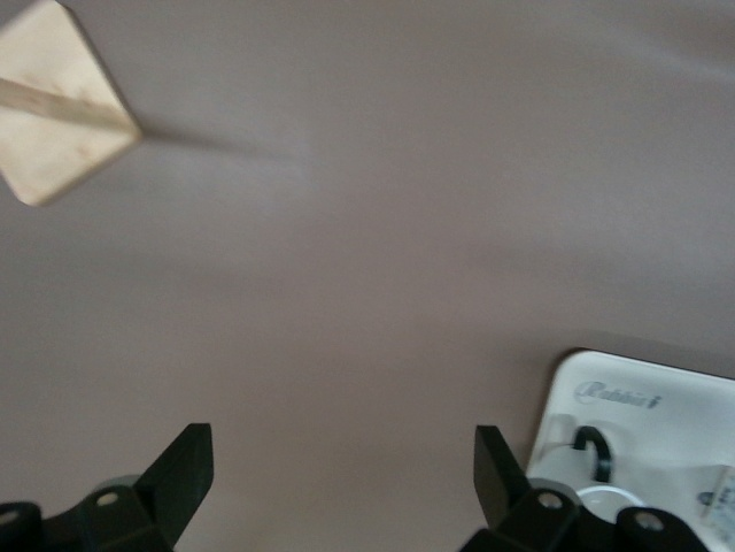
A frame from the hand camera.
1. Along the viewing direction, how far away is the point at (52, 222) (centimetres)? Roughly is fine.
50 centimetres
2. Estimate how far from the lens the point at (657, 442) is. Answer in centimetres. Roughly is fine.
48 centimetres
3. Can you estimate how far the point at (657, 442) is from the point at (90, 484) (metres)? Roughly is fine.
0.67 metres
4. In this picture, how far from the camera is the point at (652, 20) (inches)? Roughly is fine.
16 inches
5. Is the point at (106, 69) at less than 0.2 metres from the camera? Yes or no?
No
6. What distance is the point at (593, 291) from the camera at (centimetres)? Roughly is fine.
46 centimetres
